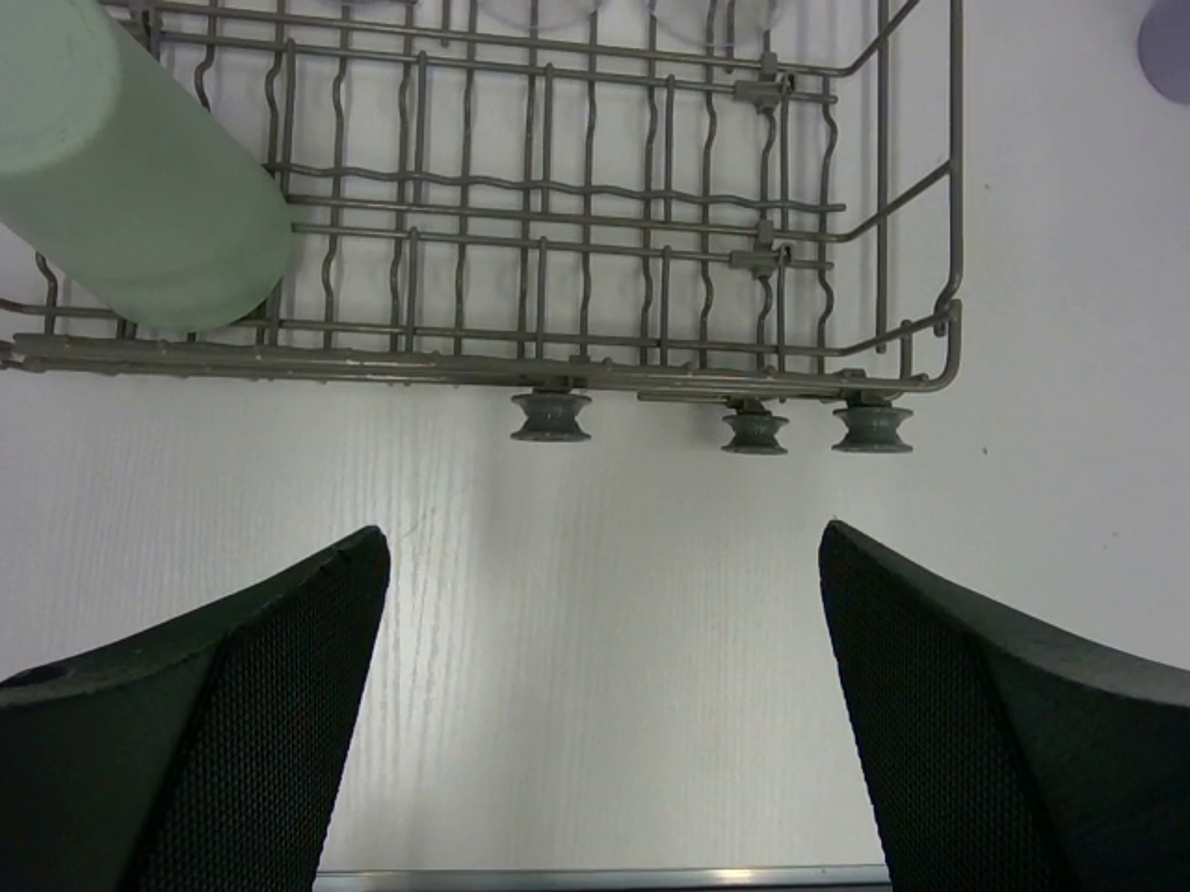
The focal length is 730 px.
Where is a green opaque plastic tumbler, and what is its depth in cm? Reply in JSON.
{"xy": [131, 168], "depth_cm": 20.6}
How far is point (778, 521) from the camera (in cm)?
35.2
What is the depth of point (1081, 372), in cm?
37.5
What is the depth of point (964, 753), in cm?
8.4
